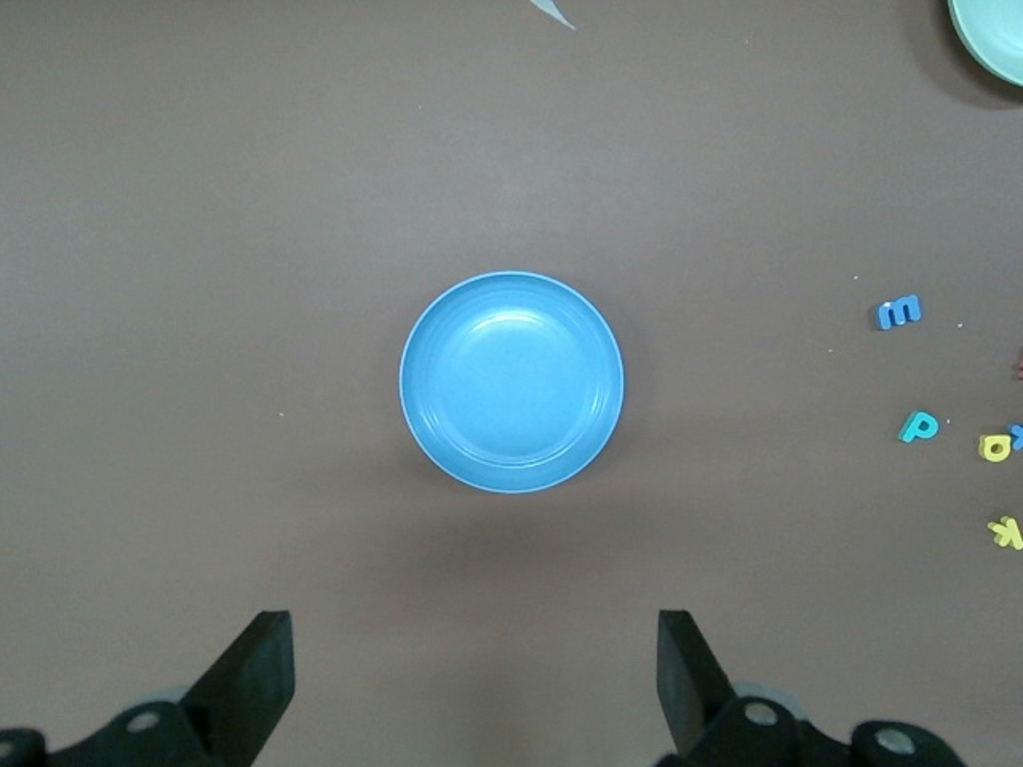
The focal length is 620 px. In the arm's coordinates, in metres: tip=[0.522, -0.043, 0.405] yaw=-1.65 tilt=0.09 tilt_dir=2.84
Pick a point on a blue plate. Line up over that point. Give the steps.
Blue plate: pixel (513, 376)
Where the gripper would land: (513, 382)
Offset right in the image ≈ 0.001 m
Offset up in the image ≈ 0.006 m
Image right, in the arm's axes = (cos(yaw), sin(yaw)) = (cos(-1.65), sin(-1.65)) = (-0.079, -0.997)
Image up, in the arm's axes = (-sin(yaw), cos(yaw)) = (0.997, -0.079)
Move = offset right * image right + offset up * image up = 0.001 * (-0.079, -0.997) + 0.006 * (0.997, -0.079) = (0.006, -0.001) m
Target = tip + move = (0.522, -0.043) + (0.006, -0.001) = (0.528, -0.044) m
Length of the move = sqrt(0.006^2 + (-0.001)^2) = 0.006 m
Already lined up (within 0.02 m)? 0.006 < 0.02, so yes
